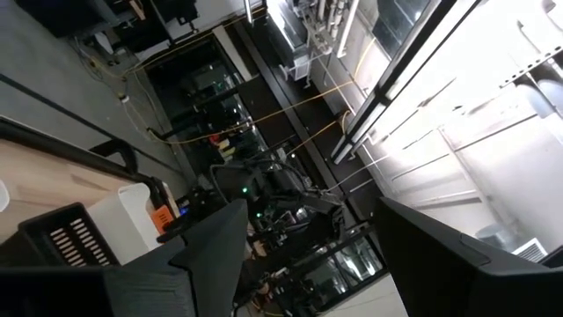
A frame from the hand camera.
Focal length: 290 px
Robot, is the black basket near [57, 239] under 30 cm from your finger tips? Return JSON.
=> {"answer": false}
